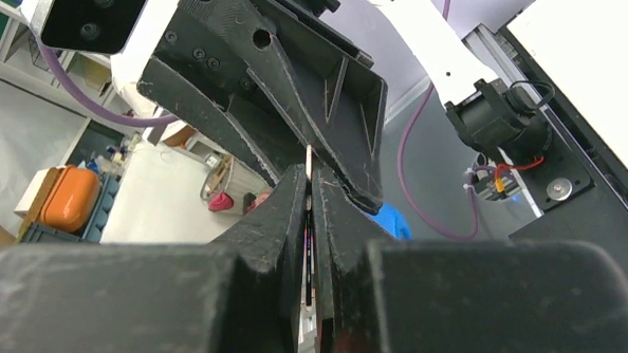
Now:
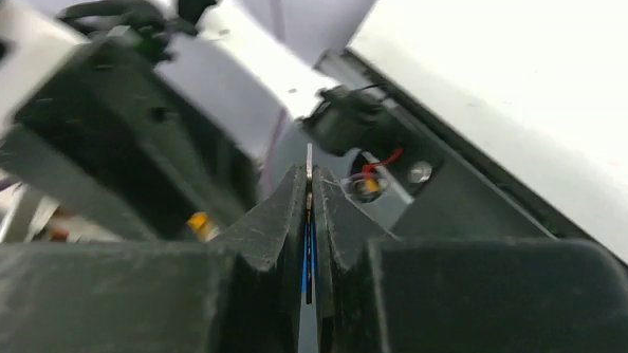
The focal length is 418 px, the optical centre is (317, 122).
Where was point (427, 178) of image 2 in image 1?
[566, 197]
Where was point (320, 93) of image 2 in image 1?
[476, 84]
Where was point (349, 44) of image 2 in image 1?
[507, 25]
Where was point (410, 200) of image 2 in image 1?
[539, 214]
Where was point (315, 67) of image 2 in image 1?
[462, 40]
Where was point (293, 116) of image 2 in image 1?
[441, 100]
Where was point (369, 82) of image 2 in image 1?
[521, 74]
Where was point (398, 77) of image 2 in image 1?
[559, 78]
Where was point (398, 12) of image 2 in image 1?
[579, 3]
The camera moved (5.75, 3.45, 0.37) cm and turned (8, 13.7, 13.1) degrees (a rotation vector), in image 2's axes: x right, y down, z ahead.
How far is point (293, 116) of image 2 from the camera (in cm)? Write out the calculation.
Match in image 1: (441, 100)
Lens distortion: small
Without the rotation = (441, 100) rotated by (-8, -13.7, -13.1) degrees = (337, 143)
Shift in x = 337 − 293 = 44 px
Pixels from centre = 337 − 317 = 20 px
Depth = (focal length × move right − pixels from centre × move ahead) ÷ shift = (418 × 5.75 − 20 × 0.37) ÷ 44 = (2403.5 − 7.4) ÷ 44 = 2396.1 ÷ 44 = 54.5 cm
